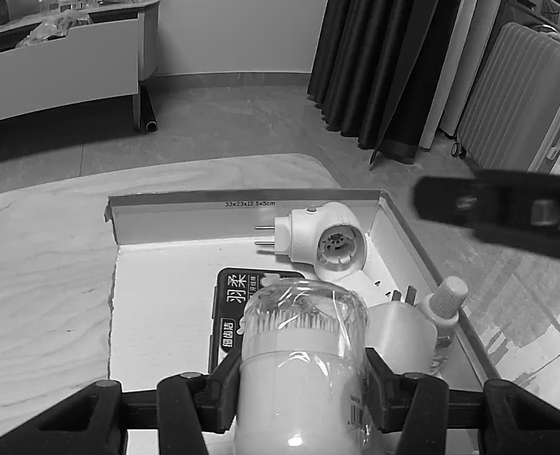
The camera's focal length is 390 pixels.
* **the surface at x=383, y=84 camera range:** 46.5 in
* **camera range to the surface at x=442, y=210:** 5.7 in
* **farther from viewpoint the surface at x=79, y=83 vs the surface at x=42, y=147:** The surface at x=42, y=147
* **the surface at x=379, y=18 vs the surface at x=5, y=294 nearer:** The surface at x=5, y=294
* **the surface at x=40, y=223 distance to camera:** 12.3 in
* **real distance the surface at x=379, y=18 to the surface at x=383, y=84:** 9.1 in
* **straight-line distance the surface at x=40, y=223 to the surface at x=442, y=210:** 13.1 in
